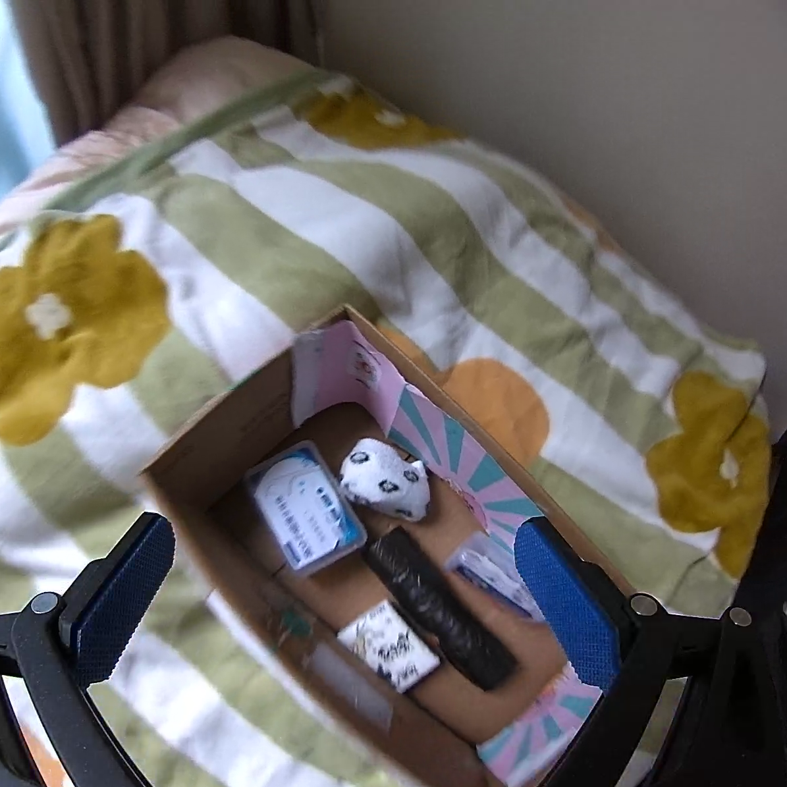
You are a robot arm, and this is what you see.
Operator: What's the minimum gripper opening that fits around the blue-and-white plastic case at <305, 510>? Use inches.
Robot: 2.2
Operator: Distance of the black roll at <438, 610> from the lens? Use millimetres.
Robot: 256
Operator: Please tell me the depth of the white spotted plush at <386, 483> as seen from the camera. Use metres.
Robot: 0.276
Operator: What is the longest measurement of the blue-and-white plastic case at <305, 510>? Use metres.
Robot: 0.088
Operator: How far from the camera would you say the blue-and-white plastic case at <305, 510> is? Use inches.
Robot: 10.8
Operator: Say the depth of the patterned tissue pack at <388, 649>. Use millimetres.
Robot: 245
